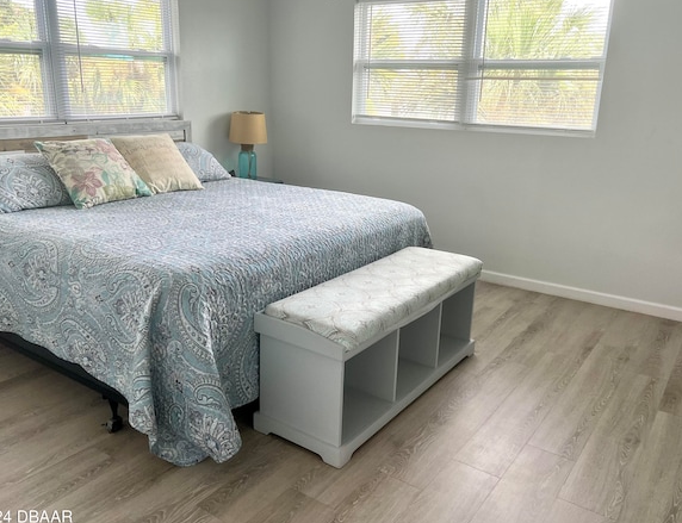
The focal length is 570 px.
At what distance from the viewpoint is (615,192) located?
3559mm

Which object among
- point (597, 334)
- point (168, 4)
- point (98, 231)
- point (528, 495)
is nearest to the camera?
point (528, 495)

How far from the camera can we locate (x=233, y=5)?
443 centimetres

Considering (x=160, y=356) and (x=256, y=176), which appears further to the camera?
(x=256, y=176)

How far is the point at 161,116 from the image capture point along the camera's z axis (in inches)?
166

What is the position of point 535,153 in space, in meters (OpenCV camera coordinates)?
(1.30, -0.72, 3.78)

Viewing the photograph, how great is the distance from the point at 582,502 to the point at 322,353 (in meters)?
1.01

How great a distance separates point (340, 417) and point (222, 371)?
458mm

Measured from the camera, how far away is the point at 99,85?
3801 millimetres

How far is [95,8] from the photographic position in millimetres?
3660

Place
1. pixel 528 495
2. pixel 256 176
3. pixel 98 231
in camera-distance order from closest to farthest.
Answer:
pixel 528 495
pixel 98 231
pixel 256 176

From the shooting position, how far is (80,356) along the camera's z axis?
7.30ft

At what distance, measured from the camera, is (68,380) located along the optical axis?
8.58 feet

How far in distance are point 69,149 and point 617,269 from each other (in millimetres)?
3343

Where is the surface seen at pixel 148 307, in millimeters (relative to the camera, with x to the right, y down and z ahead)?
(-647, 156, 1921)

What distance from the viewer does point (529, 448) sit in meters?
2.22

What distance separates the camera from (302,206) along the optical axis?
3037 millimetres

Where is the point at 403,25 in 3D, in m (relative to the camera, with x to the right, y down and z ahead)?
(0.46, -1.75, 4.18)

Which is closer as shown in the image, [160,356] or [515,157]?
[160,356]

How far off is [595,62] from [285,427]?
2889mm

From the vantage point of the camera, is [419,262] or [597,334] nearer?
[419,262]

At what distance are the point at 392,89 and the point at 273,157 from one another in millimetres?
1311

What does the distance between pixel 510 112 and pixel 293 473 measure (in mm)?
2872
